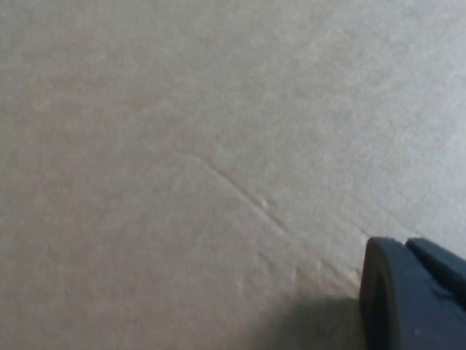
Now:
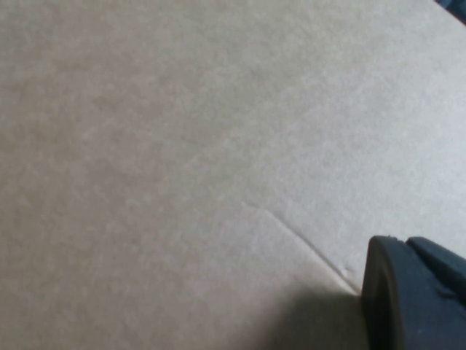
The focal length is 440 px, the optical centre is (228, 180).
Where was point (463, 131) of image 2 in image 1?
out of view
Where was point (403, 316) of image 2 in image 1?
on the gripper
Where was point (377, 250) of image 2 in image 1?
on the gripper
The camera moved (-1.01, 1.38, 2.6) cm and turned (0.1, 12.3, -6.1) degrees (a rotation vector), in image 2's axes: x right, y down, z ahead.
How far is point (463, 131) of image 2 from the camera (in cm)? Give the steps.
Same point in image 1: out of view, so can't triangulate
Depth by eye ≈ 15.8 cm
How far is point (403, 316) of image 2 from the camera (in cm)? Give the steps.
Same point in image 1: it moves with the camera, so can't triangulate
Depth by eye ≈ 7.7 cm
